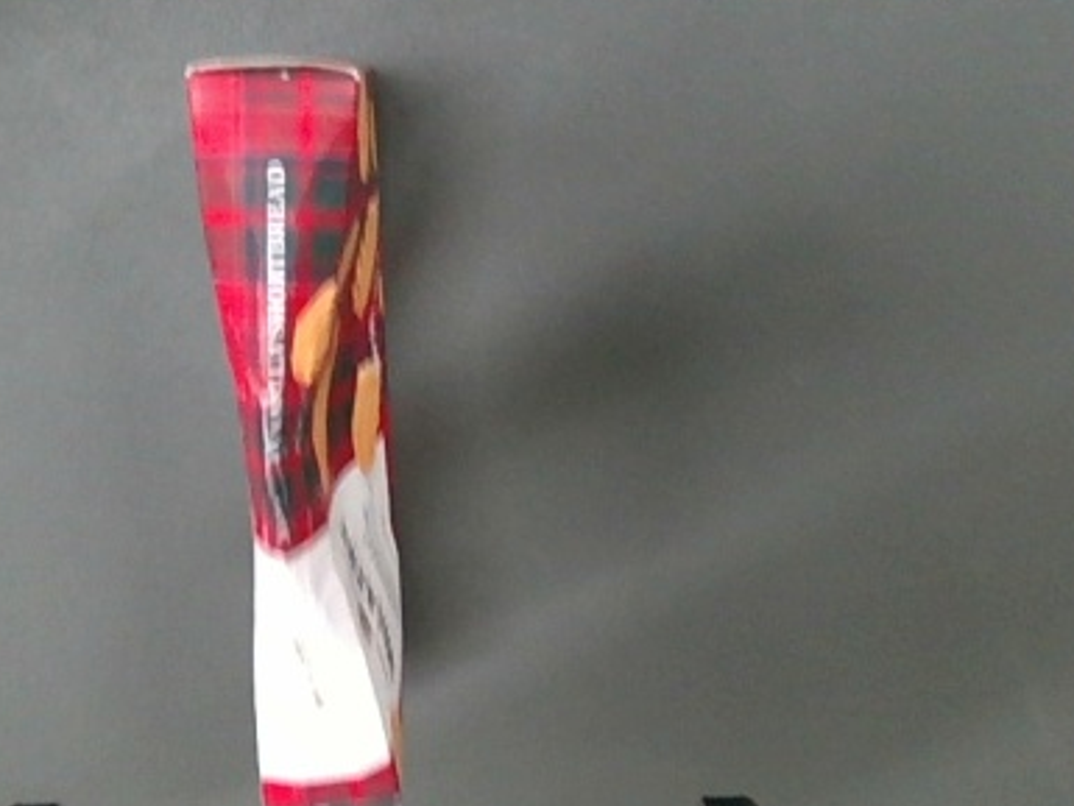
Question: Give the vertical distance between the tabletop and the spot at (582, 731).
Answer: 0.000 m

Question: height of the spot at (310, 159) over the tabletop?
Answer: 0.104 m

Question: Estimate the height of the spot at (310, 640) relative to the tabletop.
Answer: 0.104 m

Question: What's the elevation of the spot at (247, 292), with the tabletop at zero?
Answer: 0.107 m

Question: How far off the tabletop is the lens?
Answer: 0.370 m

